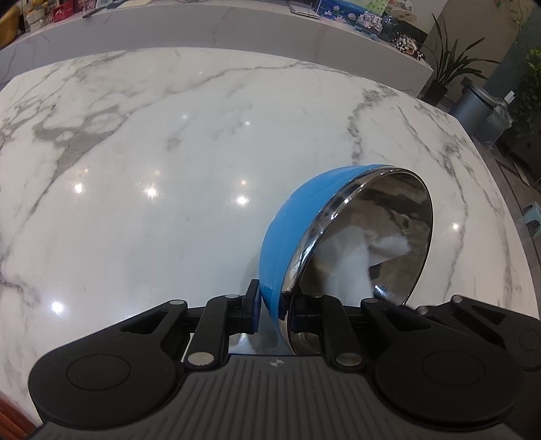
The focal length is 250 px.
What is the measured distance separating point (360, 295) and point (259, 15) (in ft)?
4.402

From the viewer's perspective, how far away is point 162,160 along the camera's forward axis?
22.8 centimetres

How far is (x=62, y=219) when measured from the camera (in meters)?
0.173

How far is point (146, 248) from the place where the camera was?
0.184m

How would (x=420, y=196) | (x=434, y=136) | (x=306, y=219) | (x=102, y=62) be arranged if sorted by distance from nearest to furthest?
(x=306, y=219)
(x=420, y=196)
(x=102, y=62)
(x=434, y=136)

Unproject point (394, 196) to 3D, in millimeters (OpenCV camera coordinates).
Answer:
(79, -19, 154)

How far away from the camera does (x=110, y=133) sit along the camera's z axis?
0.231 meters

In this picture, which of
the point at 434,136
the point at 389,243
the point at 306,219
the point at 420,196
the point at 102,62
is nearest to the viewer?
the point at 306,219

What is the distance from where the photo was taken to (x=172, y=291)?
0.174 meters

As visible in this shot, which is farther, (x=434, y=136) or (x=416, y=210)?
(x=434, y=136)

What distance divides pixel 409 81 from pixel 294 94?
4.593 feet

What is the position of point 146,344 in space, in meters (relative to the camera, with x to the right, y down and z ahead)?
(-0.038, 0.035, 0.062)

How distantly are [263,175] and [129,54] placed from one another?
374 millimetres

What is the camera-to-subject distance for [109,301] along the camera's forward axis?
15.6 centimetres

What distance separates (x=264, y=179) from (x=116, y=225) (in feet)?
0.478

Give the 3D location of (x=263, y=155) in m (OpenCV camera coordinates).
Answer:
(-0.012, -0.073, 0.259)

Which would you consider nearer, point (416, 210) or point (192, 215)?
point (416, 210)

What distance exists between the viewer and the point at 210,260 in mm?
193

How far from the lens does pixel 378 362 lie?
5.6cm

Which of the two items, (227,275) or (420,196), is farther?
(227,275)

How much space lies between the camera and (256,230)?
0.215 metres

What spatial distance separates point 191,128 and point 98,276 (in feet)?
0.598

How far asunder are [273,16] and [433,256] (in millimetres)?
1295
